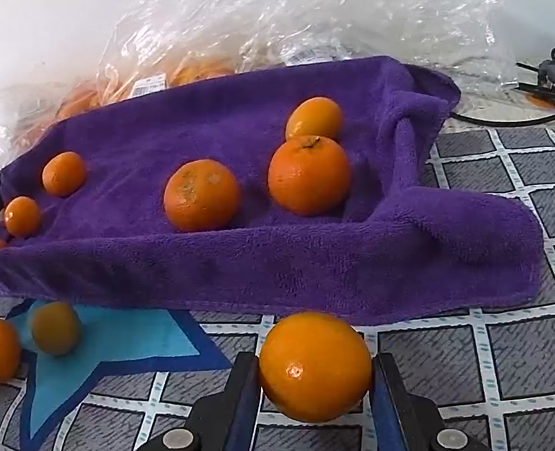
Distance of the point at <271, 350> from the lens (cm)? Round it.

11cm

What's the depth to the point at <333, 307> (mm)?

151mm

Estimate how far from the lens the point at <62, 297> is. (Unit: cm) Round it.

19cm

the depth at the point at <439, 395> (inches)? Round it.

5in

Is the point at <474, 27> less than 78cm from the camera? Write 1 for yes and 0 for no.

1

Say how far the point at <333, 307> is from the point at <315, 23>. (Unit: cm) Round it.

30cm

